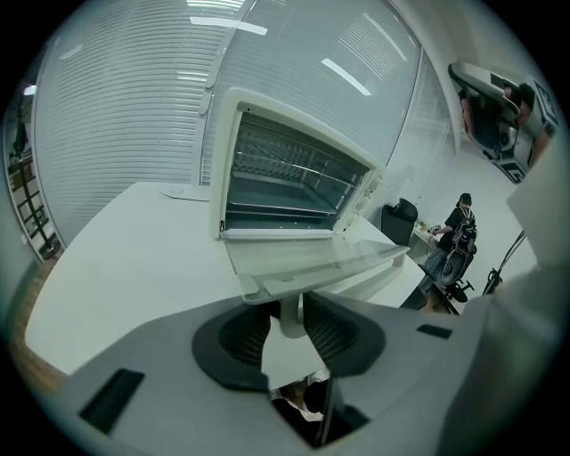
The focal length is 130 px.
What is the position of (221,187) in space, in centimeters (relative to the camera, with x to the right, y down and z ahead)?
(-10.3, -6.3, 20.0)

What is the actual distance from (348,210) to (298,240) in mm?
169

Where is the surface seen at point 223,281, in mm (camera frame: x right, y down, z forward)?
(-111, 99, 217)

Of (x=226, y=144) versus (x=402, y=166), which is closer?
(x=226, y=144)

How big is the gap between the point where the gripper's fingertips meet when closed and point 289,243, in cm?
23.2

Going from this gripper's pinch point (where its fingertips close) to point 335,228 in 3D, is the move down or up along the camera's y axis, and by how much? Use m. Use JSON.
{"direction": "up", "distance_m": 0.047}

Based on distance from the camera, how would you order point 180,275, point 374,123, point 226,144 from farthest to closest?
1. point 374,123
2. point 180,275
3. point 226,144

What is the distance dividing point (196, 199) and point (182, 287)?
0.968ft

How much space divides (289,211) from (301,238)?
78mm

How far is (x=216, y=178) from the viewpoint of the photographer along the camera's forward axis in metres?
0.188

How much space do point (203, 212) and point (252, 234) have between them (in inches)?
7.13

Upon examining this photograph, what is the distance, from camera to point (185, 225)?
0.286 meters

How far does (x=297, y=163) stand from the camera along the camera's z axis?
1.544 ft

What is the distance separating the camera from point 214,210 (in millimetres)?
222

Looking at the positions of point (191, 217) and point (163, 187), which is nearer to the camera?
point (191, 217)

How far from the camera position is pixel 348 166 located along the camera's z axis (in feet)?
1.131

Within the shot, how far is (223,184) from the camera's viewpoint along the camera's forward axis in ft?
0.664

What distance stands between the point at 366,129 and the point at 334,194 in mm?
532

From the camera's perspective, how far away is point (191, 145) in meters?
0.385

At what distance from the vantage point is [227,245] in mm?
281

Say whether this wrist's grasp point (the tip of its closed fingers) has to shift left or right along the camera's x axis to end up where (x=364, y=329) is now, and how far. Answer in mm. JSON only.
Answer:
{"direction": "right", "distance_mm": 28}

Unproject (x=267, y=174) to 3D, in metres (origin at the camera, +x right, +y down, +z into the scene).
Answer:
(-0.063, -0.185, 0.453)

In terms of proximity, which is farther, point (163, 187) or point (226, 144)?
point (163, 187)

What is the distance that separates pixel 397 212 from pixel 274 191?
117.3 cm

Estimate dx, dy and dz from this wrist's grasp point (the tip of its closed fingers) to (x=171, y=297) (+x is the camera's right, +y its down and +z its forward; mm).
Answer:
(-189, 59, 51)

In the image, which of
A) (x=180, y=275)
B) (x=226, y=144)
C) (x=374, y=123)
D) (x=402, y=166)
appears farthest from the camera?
(x=402, y=166)

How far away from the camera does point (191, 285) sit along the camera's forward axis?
19.0 cm
